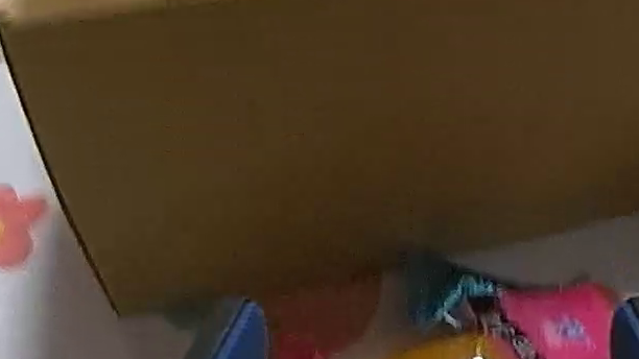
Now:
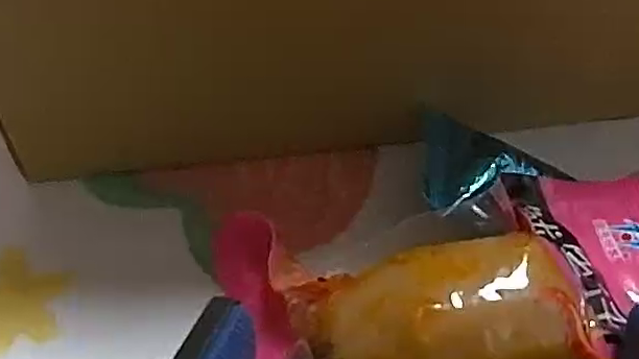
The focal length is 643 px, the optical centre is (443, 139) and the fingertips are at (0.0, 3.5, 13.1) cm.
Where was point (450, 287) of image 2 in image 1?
out of view
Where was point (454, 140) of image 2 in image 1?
[434, 267]
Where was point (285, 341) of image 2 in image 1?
out of view
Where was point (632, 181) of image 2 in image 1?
[573, 286]
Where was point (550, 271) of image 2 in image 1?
out of view
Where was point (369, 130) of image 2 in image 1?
[373, 256]
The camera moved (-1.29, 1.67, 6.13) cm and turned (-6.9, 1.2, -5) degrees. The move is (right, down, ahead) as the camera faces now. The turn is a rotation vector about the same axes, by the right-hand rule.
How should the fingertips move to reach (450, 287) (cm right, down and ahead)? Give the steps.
In image 1: out of view, so can't triangulate
Depth by eye: about 10.9 cm
Right of the camera = (x - centre x) * depth / focal length = (450 - 443) * 10.9 / 643 = 0.1 cm
Down from the camera = (y - centre y) * depth / focal length = (287 - 139) * 10.9 / 643 = 2.5 cm
From the fingertips = (right, down, depth) - fingertips = (0.1, 2.5, 10.9) - (0.0, 3.5, 13.1) = (0.1, -1.0, -2.2) cm
Between the fingers? maybe
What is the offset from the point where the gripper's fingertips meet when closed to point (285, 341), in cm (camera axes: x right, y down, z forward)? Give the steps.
In image 1: out of view, so can't triangulate
Depth by eye: about 12.0 cm
Right of the camera: about -3.1 cm
Down from the camera: about 4.0 cm
From the fingertips = (right, down, depth) - fingertips = (-3.1, 4.0, 12.0) - (0.0, 3.5, 13.1) = (-3.1, 0.5, -1.1) cm
Between the fingers? maybe
